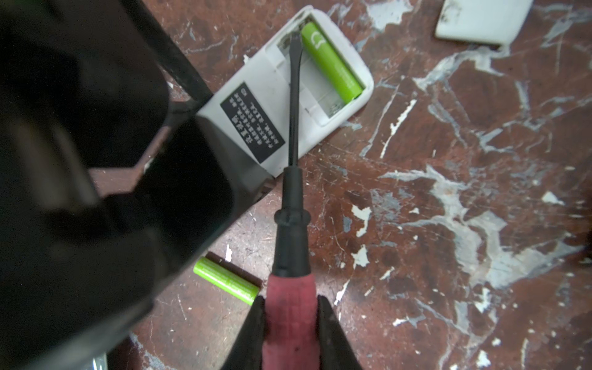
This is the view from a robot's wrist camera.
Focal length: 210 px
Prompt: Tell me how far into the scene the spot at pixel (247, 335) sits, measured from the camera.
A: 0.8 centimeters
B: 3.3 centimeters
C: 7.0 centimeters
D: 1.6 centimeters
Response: C

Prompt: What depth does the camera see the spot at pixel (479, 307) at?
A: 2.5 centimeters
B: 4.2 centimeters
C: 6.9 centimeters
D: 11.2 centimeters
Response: D

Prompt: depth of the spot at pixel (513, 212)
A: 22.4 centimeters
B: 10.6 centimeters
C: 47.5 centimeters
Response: B

